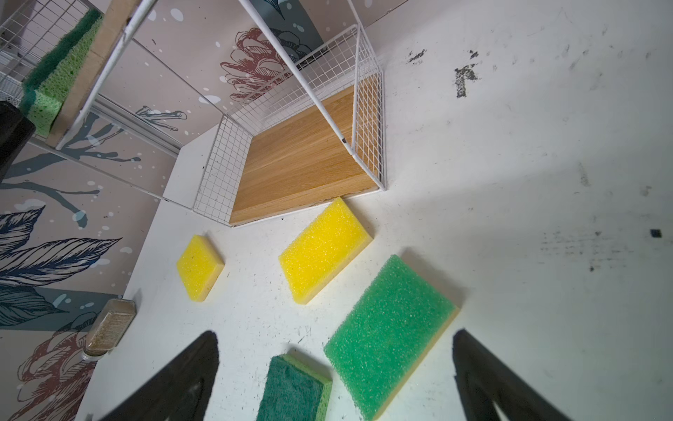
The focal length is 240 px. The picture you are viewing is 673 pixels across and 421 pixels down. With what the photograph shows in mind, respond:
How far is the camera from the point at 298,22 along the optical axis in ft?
1.62

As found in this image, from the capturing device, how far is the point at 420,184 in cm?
26.7

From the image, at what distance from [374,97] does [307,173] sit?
143 millimetres

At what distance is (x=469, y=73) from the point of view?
28.6 centimetres

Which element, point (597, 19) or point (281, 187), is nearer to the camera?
point (597, 19)

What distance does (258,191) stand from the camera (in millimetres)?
417

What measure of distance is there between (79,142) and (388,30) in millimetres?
831

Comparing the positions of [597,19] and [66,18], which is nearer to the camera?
[597,19]

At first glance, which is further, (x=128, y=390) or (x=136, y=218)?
(x=136, y=218)

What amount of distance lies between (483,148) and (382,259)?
150mm

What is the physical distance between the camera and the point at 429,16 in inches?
14.31

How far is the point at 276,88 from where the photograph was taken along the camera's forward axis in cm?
56.5

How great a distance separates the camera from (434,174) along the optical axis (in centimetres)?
26.3

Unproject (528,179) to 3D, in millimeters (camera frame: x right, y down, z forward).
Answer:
(173, -23, 212)

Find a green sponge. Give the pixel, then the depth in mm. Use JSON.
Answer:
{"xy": [391, 328], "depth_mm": 209}

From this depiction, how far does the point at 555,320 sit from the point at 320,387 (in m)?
0.20

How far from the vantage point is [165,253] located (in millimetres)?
564

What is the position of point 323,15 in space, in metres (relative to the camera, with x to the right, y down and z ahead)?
(-0.024, -0.360, 0.477)
